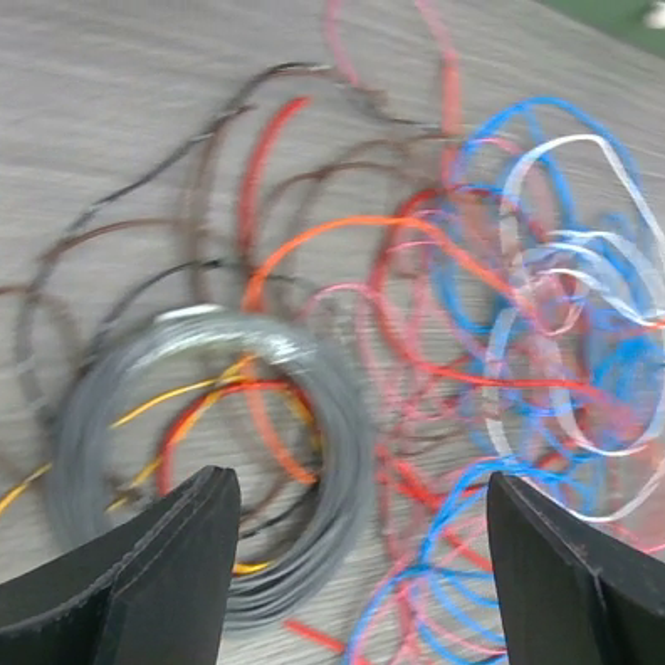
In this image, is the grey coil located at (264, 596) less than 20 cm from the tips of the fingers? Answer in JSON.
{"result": true}

